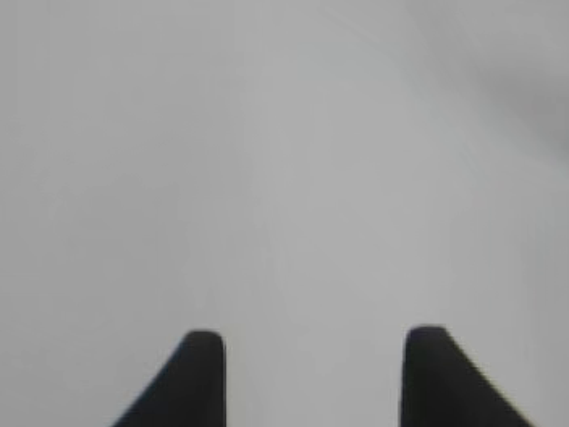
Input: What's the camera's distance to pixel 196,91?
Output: Roughly 20.6 in from the viewpoint.
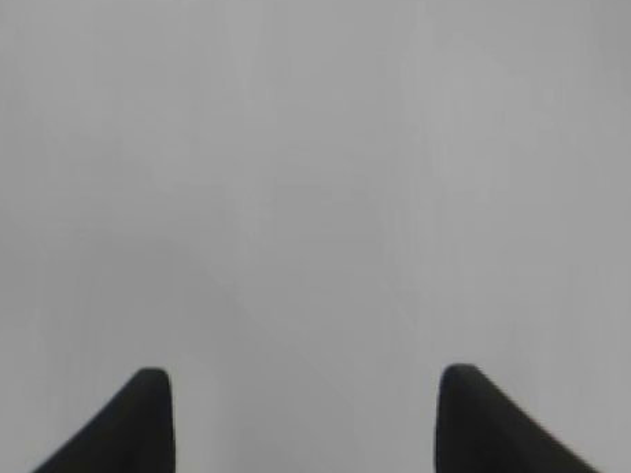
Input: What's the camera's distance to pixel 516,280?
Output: Roughly 9.3 in from the viewpoint.
